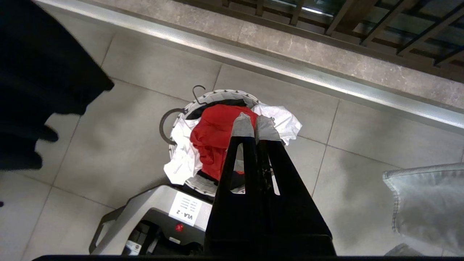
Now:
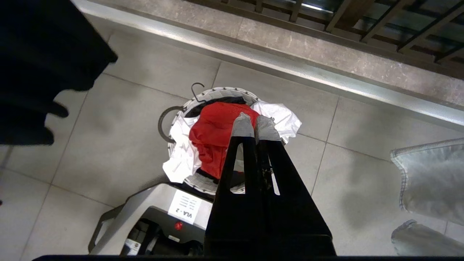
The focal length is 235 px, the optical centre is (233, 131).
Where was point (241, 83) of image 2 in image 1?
[242, 86]
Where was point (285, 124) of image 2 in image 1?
[286, 126]
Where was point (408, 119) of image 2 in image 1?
[408, 122]
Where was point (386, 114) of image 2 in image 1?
[386, 117]
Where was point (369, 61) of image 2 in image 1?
[369, 64]
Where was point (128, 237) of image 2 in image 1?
[129, 238]
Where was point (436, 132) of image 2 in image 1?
[437, 135]
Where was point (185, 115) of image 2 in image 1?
[186, 117]
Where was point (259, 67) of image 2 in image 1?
[259, 70]
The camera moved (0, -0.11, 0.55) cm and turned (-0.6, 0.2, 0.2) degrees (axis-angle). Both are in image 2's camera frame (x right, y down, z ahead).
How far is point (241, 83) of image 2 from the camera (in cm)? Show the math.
In image 1: (242, 86)
Lens distortion: small
Without the rotation = (242, 86) rotated by (0.6, -0.2, -0.2) degrees = (241, 83)
Disparity in x = 241 − 241 = 0 px, too small to triangulate
Estimated depth ≈ 113.9 cm
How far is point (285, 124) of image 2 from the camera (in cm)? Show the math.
In image 1: (286, 126)
Lens distortion: small
Without the rotation = (286, 126) rotated by (0.6, -0.2, -0.2) degrees = (285, 123)
Disparity in y = 123 − 124 = -1 px, too small to triangulate
Estimated depth ≈ 75.6 cm
